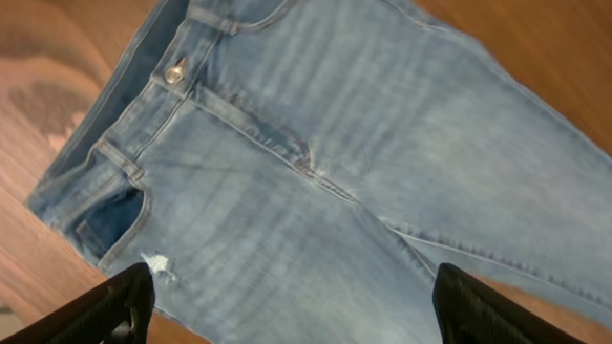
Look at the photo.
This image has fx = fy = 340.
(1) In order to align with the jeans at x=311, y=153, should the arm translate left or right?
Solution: Right
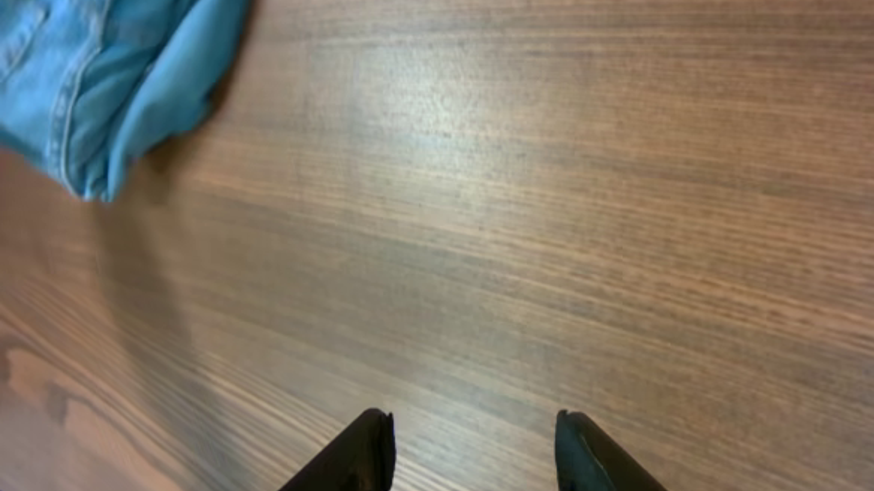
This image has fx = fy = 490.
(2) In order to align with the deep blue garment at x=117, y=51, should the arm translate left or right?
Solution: Left
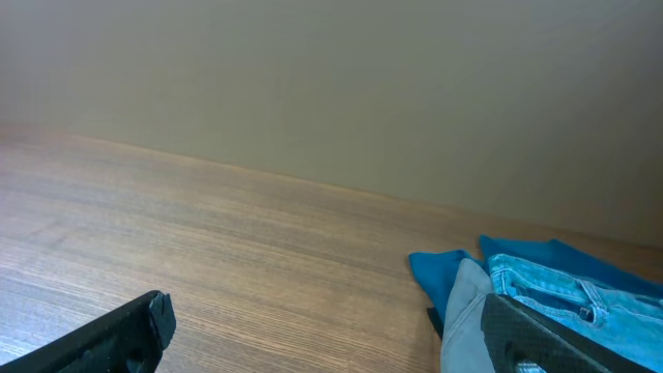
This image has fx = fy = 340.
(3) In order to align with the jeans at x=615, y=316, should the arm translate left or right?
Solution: Right
